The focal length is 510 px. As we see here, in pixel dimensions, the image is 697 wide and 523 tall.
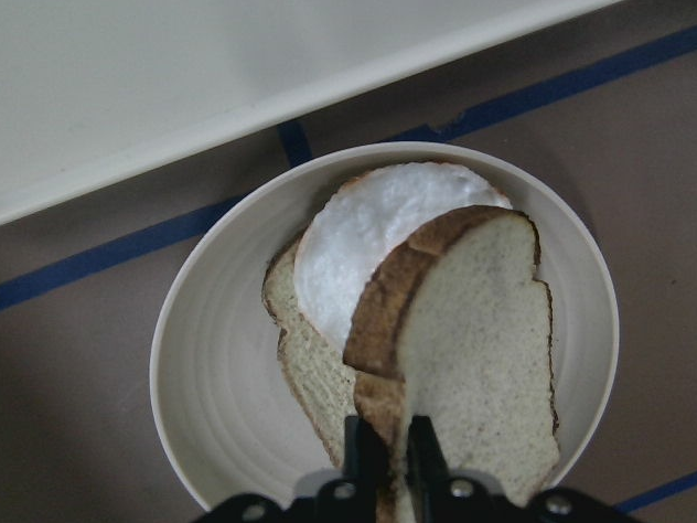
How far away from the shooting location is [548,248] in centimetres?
21.6

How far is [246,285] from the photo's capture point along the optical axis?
214 millimetres

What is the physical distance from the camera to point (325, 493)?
0.370 ft

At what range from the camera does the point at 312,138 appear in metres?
0.21

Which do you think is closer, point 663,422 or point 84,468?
point 84,468

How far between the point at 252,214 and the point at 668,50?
0.19 m

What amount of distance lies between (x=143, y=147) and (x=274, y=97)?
53 millimetres

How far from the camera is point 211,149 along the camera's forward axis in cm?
20.3

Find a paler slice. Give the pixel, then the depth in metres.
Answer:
(309, 373), 0.215 metres

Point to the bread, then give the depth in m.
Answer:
(481, 330), 0.169 m

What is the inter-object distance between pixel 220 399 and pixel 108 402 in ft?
0.16

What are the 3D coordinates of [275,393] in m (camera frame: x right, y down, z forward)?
(-0.033, 0.059, 0.231)

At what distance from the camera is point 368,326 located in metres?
0.14

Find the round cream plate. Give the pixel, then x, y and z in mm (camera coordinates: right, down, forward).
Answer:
(182,362), at (-67, 41, 209)

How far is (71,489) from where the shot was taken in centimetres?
23.8

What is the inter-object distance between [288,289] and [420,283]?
7.9cm

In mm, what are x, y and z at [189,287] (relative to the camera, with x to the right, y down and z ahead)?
(-60, 10, 192)

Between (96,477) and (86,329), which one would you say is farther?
(96,477)

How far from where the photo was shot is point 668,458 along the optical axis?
0.928 ft

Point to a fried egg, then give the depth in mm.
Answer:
(381, 230), 194 mm

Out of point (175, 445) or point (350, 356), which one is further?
point (175, 445)
